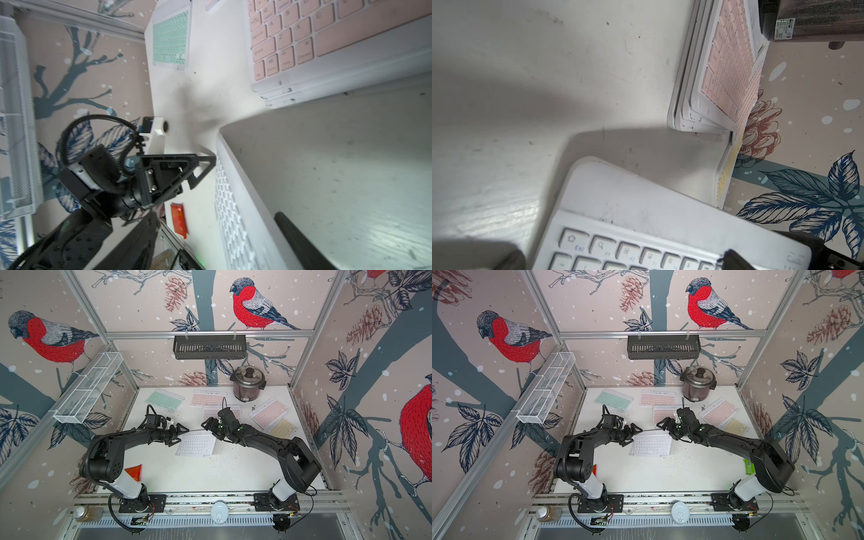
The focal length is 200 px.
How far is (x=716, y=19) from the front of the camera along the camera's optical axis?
171 millimetres

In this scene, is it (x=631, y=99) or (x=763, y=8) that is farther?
(x=763, y=8)

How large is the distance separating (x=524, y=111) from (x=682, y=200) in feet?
0.295

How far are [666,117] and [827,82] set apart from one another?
722 mm

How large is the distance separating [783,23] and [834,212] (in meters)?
0.560

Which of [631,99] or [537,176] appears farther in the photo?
[631,99]

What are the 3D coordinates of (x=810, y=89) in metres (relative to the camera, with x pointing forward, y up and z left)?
(0.699, 0.127, -0.493)

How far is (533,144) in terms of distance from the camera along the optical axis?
0.263 feet

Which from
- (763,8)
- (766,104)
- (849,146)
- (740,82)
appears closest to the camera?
(740,82)

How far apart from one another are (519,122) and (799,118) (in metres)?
0.820

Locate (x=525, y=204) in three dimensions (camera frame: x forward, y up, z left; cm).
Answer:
(8.1, -2.9, 5.5)

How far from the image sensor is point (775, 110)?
0.739 m

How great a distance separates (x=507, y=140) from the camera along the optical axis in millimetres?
70

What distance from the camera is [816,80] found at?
2.277 ft

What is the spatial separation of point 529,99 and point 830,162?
2.697 feet

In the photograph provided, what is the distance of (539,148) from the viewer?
8.2 centimetres

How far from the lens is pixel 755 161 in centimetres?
75.6

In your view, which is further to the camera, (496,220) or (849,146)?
(849,146)

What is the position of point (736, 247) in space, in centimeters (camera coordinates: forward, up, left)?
(13.7, -7.0, -5.7)

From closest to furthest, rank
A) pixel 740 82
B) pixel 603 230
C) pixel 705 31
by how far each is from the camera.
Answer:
pixel 603 230 → pixel 705 31 → pixel 740 82

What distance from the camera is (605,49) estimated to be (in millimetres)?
105

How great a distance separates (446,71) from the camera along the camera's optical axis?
2.03 inches
